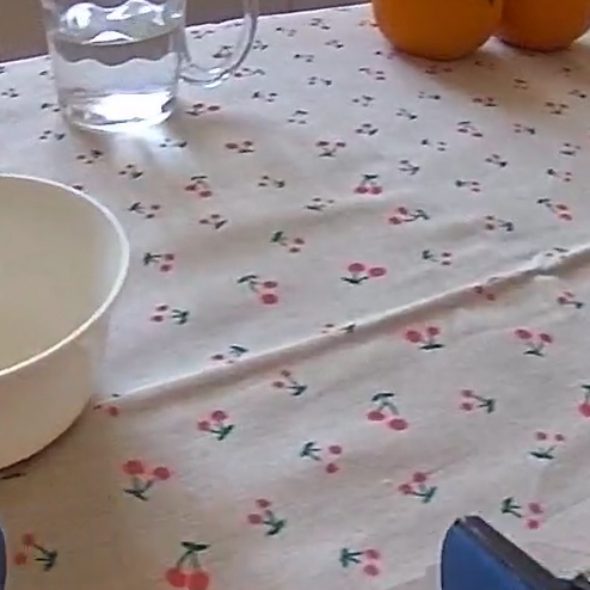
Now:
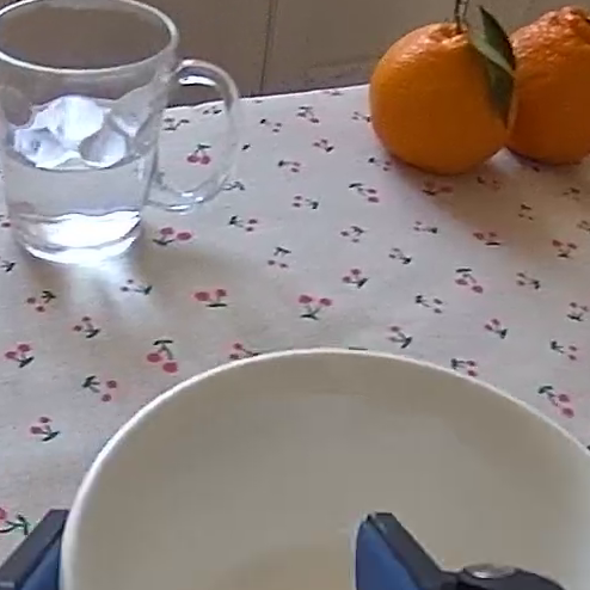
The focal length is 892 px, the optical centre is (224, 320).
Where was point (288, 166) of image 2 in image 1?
[303, 58]
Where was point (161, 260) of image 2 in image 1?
[194, 125]
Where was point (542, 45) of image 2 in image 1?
out of view
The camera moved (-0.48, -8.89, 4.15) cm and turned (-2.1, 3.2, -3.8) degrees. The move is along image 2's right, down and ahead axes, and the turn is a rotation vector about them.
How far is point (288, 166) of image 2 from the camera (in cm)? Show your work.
Match in image 1: (303, 58)
Lens distortion: too large to triangulate
Depth ≈ 46.0 cm
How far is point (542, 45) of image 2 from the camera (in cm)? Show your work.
Match in image 1: out of view, so can't triangulate
Depth ≈ 45.6 cm
